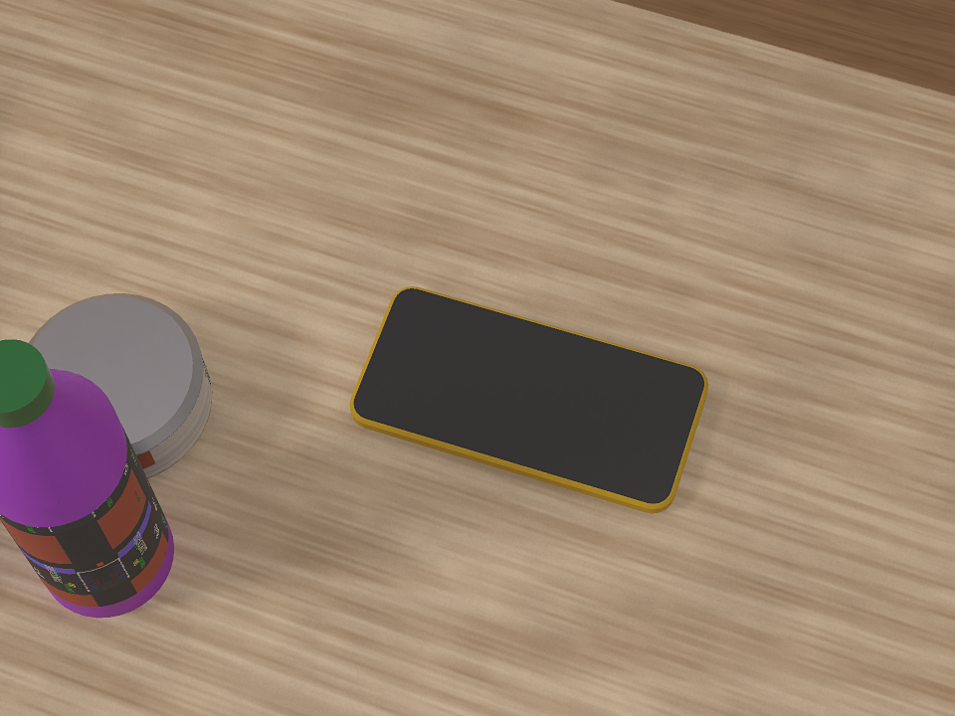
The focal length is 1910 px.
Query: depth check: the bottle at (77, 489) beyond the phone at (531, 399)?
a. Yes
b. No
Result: b. No
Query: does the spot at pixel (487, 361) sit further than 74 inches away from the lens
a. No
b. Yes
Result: a. No
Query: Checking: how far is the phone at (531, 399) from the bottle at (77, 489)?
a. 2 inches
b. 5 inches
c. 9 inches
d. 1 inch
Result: c. 9 inches
